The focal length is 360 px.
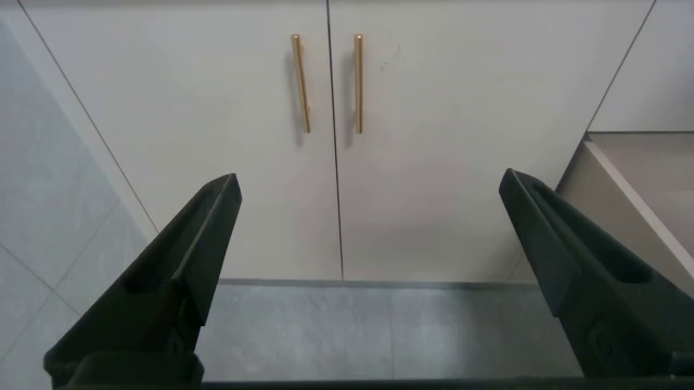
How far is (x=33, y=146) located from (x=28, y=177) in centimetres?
4.5

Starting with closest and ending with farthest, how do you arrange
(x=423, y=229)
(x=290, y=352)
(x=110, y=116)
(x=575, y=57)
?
(x=575, y=57) → (x=110, y=116) → (x=423, y=229) → (x=290, y=352)

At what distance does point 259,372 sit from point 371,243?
405 mm

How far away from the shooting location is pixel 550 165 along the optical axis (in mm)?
599

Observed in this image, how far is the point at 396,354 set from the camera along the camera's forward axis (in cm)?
82.6

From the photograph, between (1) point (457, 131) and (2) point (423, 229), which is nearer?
(1) point (457, 131)

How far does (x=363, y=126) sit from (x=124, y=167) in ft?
1.421

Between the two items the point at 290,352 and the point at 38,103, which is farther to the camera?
the point at 290,352

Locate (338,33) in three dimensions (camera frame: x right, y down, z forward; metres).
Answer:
(-0.012, -0.217, 0.450)

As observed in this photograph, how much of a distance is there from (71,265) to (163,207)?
0.582 feet

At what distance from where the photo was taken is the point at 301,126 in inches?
21.76

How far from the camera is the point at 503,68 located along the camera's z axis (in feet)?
1.578

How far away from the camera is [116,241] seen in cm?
66.5

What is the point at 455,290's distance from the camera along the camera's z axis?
0.937 metres

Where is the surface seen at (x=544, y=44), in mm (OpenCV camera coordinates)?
(261, -206, 457)

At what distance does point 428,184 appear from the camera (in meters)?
0.634

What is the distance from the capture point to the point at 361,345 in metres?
0.843
